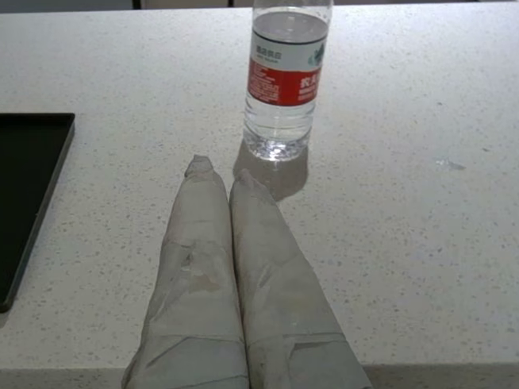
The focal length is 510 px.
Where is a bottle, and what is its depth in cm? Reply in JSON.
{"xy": [292, 13], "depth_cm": 38.7}
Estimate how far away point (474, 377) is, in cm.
32.6
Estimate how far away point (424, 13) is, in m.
0.700
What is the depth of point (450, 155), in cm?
46.6
